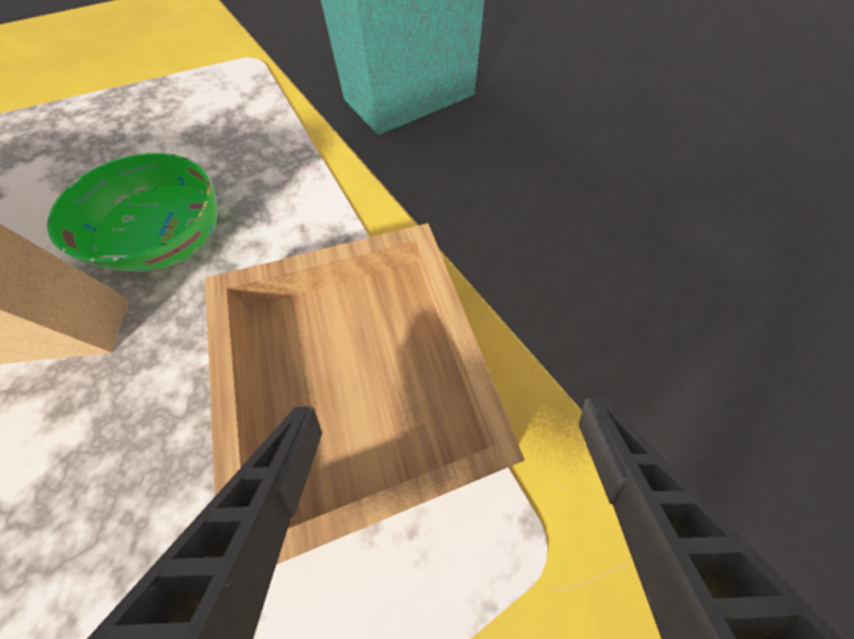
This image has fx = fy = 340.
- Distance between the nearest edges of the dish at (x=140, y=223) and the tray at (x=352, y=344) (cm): 3.8
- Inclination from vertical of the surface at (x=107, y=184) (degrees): 18
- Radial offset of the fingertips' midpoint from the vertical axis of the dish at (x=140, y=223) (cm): 20.8
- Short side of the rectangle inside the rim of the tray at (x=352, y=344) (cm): 9.2
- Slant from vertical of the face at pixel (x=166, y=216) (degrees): 90
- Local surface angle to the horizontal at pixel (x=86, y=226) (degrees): 65
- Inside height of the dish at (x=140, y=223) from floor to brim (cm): 1.8
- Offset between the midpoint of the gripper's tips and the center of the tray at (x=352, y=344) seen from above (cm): 5.0
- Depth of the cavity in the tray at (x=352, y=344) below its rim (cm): 2.0
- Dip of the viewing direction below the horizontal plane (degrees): 66
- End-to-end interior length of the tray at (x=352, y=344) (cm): 10.5
